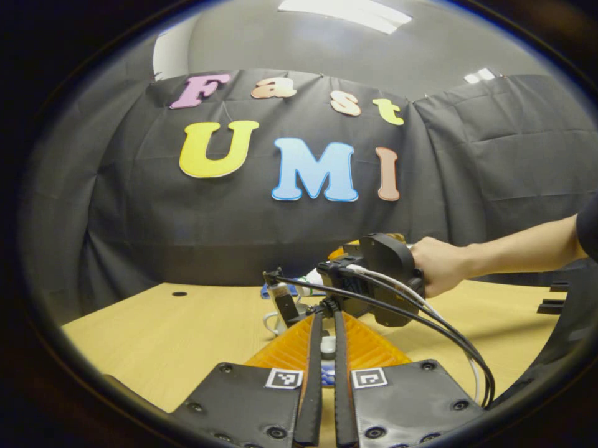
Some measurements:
- does the point at (372, 85) exceed 16 inches in distance from the camera
(Y/N)
- Y
- Let me know the depth of the point at (213, 213). A rough figure will do. Use a full sentence.
- Along the camera's viewing axis, the point at (213, 213) is 28 inches out.
- Along the viewing direction, how far away is the point at (278, 254)? A rough figure will do. Use a full sentence.
- The distance between the lens and the point at (278, 254) is 30 inches.
- Does the point at (472, 295) lie beyond 10 inches of the camera? (Y/N)
- Y
- If I drew a straight line from the point at (393, 152) to the point at (472, 295), how long would it be? A rough figure will do. Use a full sentence.
- The actual distance between the point at (393, 152) and the point at (472, 295) is close to 35 inches.
